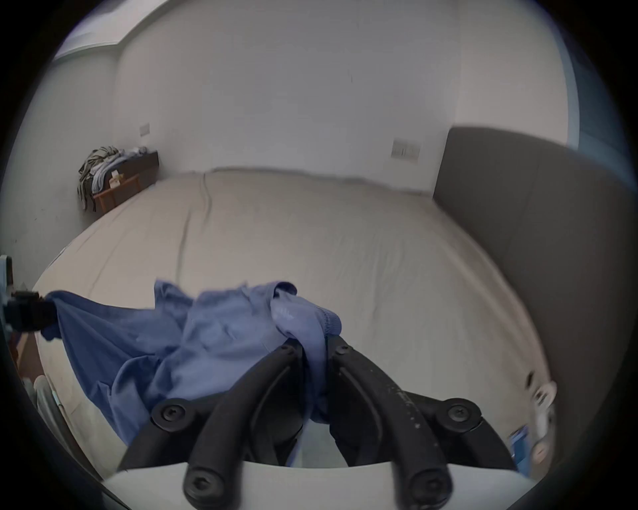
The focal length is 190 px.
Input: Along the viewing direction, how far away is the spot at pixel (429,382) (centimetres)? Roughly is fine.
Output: 23 centimetres
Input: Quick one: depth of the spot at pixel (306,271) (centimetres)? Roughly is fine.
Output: 42 centimetres
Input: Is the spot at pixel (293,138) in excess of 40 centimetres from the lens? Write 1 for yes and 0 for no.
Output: 1
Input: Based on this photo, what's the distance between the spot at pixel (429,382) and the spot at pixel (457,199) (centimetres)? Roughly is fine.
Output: 90 centimetres
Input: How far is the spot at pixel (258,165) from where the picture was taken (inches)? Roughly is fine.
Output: 46 inches
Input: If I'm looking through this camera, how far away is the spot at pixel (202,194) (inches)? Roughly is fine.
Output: 31 inches
